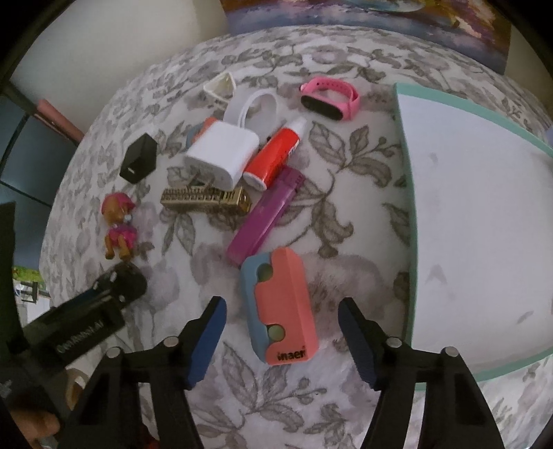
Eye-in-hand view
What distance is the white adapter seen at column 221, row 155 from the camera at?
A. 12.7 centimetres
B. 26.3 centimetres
A. 12.7 centimetres
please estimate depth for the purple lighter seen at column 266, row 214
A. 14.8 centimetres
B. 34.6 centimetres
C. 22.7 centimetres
A. 14.8 centimetres
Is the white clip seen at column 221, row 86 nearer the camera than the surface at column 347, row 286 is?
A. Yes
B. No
B. No
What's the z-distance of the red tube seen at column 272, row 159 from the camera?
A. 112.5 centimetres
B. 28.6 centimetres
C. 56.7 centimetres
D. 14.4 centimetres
D. 14.4 centimetres
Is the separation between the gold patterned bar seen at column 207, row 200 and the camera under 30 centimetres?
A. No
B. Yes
B. Yes
